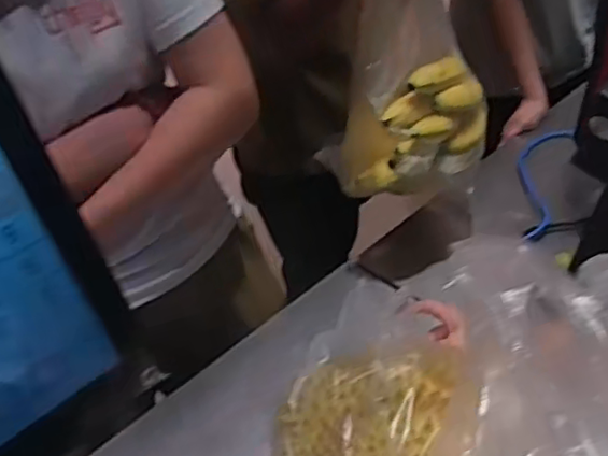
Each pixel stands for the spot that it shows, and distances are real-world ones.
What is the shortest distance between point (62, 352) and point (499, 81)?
3.422 feet

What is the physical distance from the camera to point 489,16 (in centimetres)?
121.8

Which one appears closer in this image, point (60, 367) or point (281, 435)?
point (60, 367)

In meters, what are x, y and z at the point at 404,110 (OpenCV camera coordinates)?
(0.123, -0.143, 0.841)

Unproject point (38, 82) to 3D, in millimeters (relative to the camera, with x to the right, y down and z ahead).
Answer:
(-246, -135, 695)

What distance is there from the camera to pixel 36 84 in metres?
0.69

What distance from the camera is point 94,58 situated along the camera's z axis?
71.6 centimetres

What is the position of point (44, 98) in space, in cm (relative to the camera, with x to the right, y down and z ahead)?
(-24.3, -12.1, 70.2)

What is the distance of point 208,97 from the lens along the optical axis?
2.504 feet

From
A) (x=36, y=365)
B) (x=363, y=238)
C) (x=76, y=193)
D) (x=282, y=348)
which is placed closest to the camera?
(x=36, y=365)

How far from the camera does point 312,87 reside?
110.6cm

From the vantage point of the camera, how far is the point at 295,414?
2.122 feet

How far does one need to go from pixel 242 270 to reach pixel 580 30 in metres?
0.86

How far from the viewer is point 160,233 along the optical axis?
0.78 metres

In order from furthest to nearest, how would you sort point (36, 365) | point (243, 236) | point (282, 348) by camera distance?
point (243, 236) → point (282, 348) → point (36, 365)

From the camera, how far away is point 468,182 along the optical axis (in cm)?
104.5

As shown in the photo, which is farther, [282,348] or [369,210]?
[369,210]

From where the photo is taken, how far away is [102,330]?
1.245 ft

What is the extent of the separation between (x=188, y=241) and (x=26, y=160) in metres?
0.50

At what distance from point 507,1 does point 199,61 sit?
68.5 centimetres

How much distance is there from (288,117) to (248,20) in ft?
0.59

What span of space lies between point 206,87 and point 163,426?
38.7 cm

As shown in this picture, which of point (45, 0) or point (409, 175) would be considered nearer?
point (45, 0)
